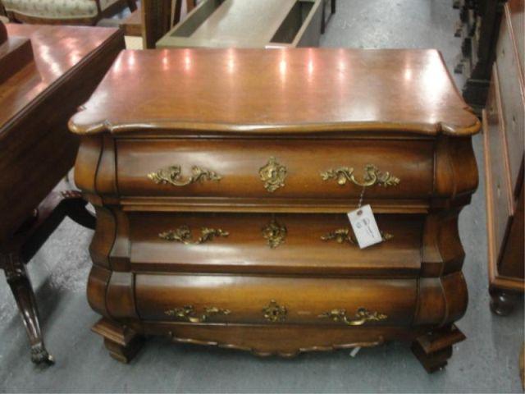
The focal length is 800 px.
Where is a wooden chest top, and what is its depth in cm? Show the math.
Pixel: (276, 94)
Opposite edges: (73, 117), (457, 94)
Size in pixels = sqrt((457 - 73)^2 + (117 - 94)^2) = 385 px
Actual size: about 91.6 cm
Depth = focal length * actual size / size in pixels = 800 * 91.6 / 385 = 190.3 cm
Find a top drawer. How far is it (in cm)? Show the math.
Pixel: (276, 168)
Opposite edges: (116, 166), (431, 168)
Size in pixels = sqrt((431 - 116)^2 + (168 - 166)^2) = 315 px
Actual size: about 71.0 cm
Depth = focal length * actual size / size in pixels = 800 * 71.0 / 315 = 180.3 cm
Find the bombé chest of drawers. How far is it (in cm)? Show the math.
Pixel: (276, 199)
Opposite edges: (79, 186), (467, 203)
Size in pixels = sqrt((467 - 79)^2 + (203 - 186)^2) = 388 px
Actual size: about 92.6 cm
Depth = focal length * actual size / size in pixels = 800 * 92.6 / 388 = 190.9 cm
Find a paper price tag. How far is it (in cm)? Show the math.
Pixel: (364, 226)
Opposite edges: (358, 208), (372, 245)
Size in pixels = sqrt((372 - 358)^2 + (245 - 208)^2) = 40 px
Actual size: about 9.1 cm
Depth = focal length * actual size / size in pixels = 800 * 9.1 / 40 = 182.0 cm
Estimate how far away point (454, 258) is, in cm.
192.4
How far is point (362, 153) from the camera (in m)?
1.804
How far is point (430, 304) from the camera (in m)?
1.962
